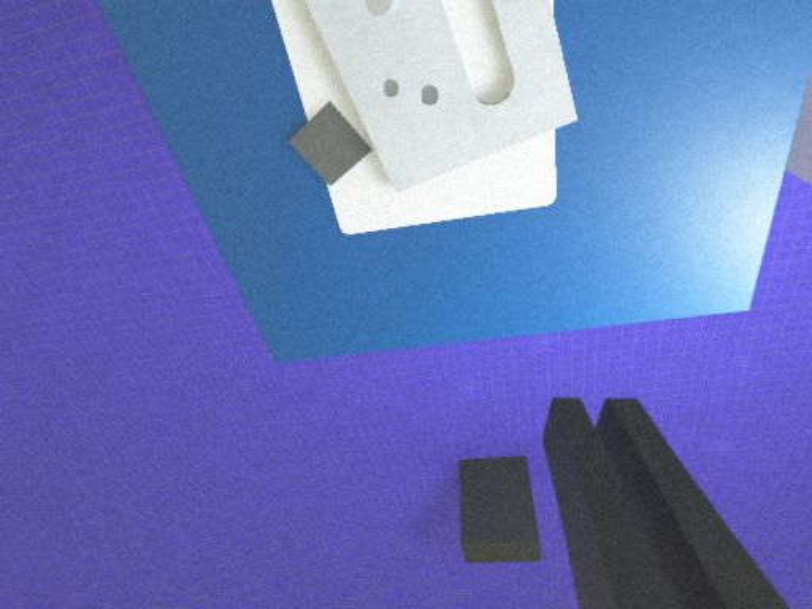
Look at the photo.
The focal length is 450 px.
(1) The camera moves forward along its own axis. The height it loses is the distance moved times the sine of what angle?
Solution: around 55°
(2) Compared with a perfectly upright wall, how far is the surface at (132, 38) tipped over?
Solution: around 90°
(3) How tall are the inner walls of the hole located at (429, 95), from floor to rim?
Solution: around 0.8 centimeters
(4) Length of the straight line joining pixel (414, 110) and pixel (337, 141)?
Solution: around 7.8 centimeters
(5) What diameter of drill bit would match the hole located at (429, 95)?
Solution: around 1.6 centimeters
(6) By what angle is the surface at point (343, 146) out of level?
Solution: around 0°
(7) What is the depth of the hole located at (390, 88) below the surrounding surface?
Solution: around 0.6 centimeters
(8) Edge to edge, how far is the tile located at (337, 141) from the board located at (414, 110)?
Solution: around 0.5 centimeters
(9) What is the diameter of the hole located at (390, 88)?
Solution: around 1.4 centimeters
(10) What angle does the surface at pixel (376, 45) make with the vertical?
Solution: around 90°
